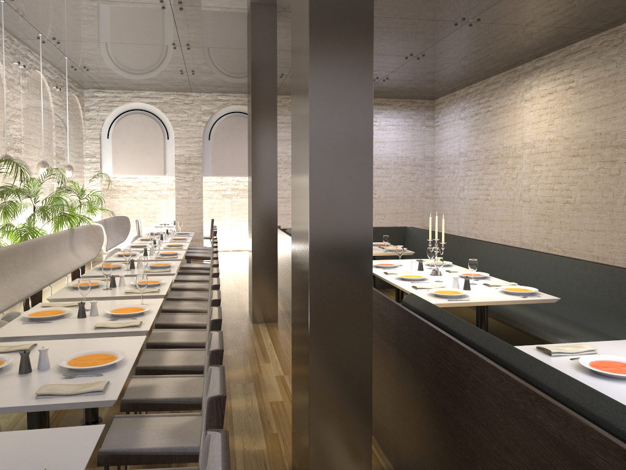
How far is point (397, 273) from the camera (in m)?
5.628
